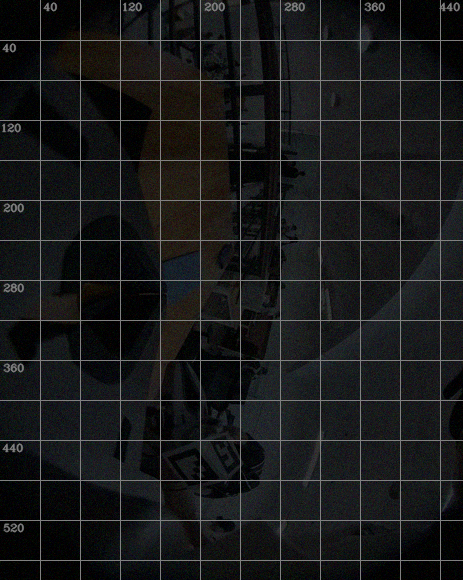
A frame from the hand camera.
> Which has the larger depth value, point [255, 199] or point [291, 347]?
point [291, 347]
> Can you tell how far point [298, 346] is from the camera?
13.3 feet
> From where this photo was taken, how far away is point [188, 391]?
0.7 feet
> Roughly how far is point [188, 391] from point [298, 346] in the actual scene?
15.4 feet
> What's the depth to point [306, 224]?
16.6 feet
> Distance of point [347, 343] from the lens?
4.7 feet
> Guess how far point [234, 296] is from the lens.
4.5 feet
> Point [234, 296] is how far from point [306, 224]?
18.3 feet
